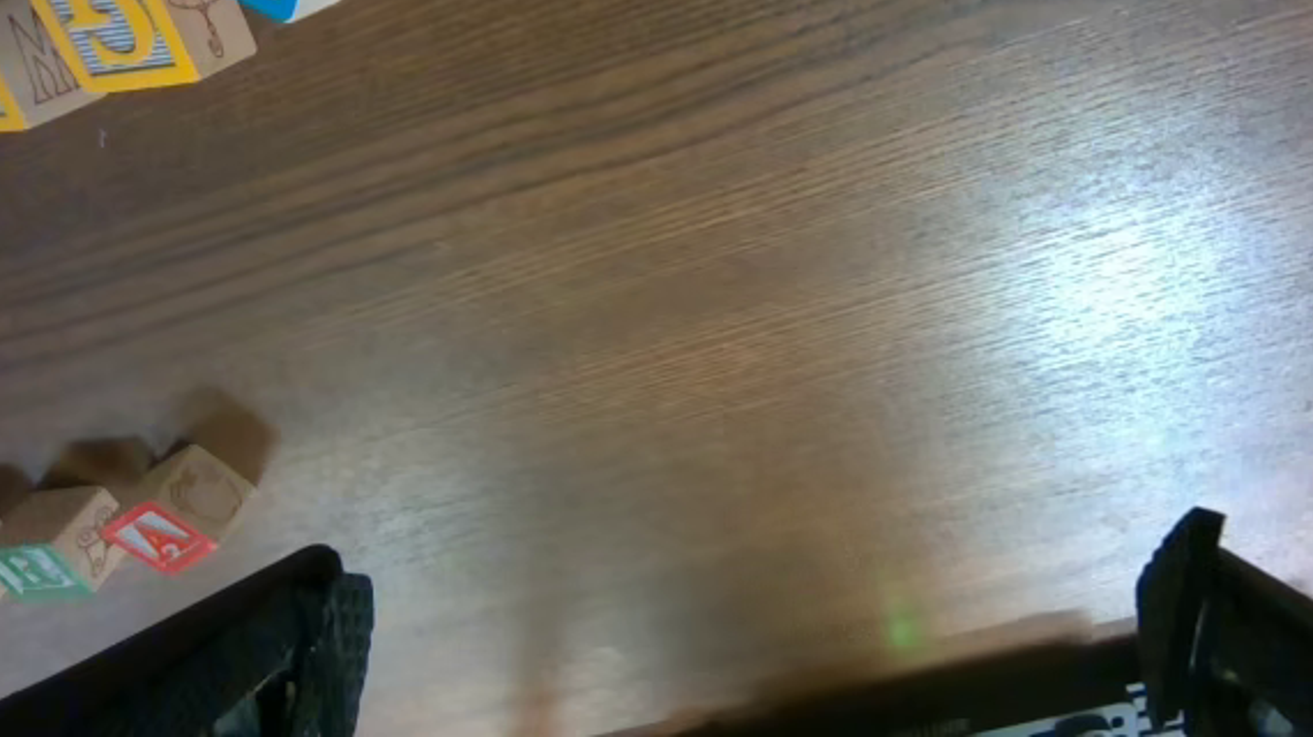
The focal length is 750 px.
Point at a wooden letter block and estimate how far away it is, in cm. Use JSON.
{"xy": [49, 553], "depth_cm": 27.5}
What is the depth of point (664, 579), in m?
0.34
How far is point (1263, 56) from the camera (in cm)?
22.0
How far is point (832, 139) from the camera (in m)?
0.23
